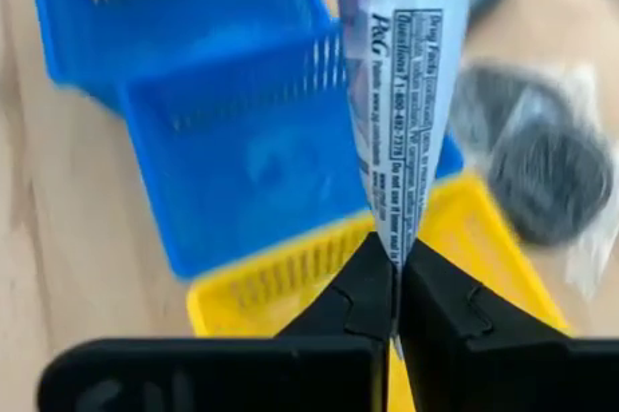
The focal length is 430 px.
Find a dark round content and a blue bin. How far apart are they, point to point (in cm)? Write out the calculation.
Dark round content: at (552, 170), depth ≈ 27.8 cm
Blue bin: at (240, 125), depth ≈ 27.8 cm
Offset across the image ≈ 20.3 cm
Depth offset = 27.8 - 27.8 = 0.0 cm
Total distance = √(offset across the image² + depth offset²) = √(20.3² + 0.0²) = 20.3 cm
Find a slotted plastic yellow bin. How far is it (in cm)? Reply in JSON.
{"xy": [249, 298], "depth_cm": 21.4}
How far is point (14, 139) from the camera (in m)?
0.26
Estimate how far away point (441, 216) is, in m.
0.24
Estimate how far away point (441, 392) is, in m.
0.07
